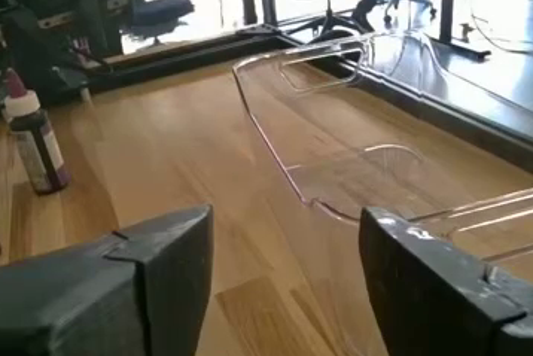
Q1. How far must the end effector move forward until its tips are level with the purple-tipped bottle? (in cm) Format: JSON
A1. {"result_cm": 31.1}

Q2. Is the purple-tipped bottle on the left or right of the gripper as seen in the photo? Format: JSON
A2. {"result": "left"}

